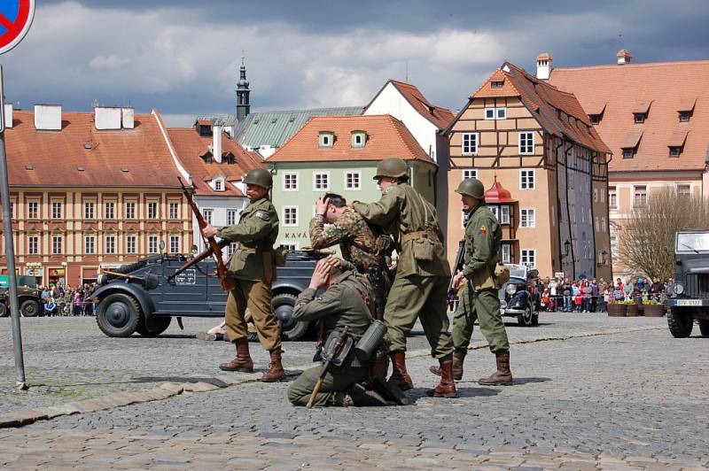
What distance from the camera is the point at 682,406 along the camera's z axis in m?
10.4

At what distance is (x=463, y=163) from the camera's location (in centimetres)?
7588

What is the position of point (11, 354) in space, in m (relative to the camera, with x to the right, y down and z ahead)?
(-4.37, 1.52, 16.45)

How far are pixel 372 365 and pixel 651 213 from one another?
6309 centimetres

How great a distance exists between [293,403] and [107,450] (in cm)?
256

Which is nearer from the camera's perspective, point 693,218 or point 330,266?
point 330,266

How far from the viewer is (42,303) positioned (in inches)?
1987

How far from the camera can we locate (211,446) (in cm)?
775

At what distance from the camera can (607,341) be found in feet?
72.1

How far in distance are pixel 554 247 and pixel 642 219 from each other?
6243 millimetres

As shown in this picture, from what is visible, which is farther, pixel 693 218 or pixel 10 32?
pixel 693 218

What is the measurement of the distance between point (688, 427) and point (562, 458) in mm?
1927

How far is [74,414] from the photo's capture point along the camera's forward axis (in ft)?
30.3

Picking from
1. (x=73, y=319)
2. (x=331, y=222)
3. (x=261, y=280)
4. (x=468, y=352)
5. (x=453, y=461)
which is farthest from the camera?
(x=73, y=319)

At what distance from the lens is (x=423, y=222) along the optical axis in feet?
35.3

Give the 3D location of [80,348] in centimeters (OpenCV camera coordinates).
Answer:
(-392, 161, 1847)

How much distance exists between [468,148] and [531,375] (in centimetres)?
6265

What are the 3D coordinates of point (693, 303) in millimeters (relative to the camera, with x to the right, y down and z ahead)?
(6608, 1322, 25188)

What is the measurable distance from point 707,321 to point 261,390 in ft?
57.7

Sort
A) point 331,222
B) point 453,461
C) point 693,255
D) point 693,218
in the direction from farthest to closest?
point 693,218, point 693,255, point 331,222, point 453,461

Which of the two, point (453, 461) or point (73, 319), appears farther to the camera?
point (73, 319)

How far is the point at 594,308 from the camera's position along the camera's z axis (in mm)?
51281

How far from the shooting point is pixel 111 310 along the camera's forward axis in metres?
22.1
